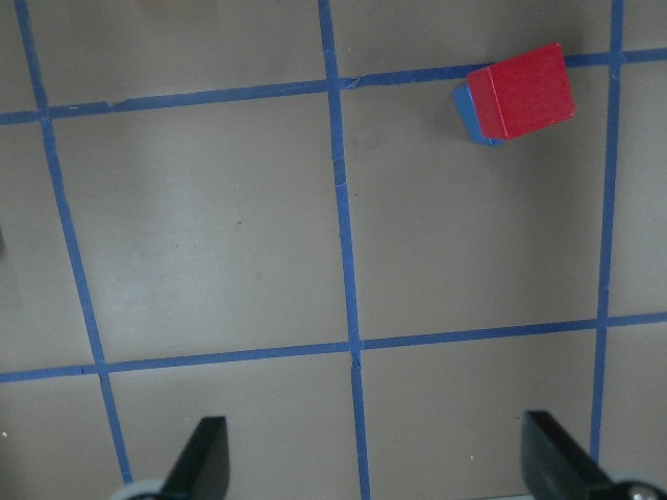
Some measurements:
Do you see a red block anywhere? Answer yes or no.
Yes.
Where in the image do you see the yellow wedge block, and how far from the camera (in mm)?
I don't see any yellow wedge block in this image.
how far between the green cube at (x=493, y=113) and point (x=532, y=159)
I don't see the green cube anywhere in the frame.
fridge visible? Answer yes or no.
No.
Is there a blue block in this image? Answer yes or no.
Yes.
